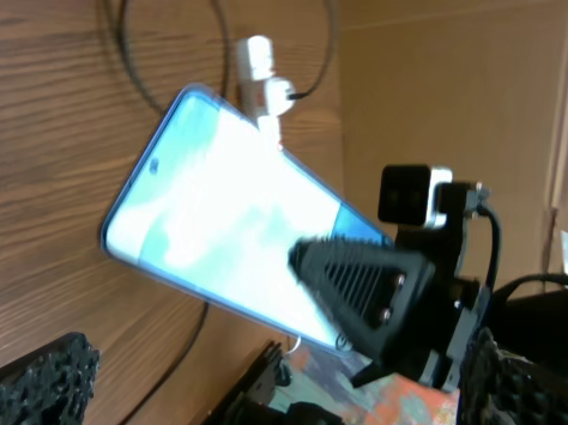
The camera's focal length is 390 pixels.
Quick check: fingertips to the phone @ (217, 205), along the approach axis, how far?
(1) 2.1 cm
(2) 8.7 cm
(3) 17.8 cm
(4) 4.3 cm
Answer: 2
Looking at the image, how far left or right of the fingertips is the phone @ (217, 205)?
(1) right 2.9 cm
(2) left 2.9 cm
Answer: 2
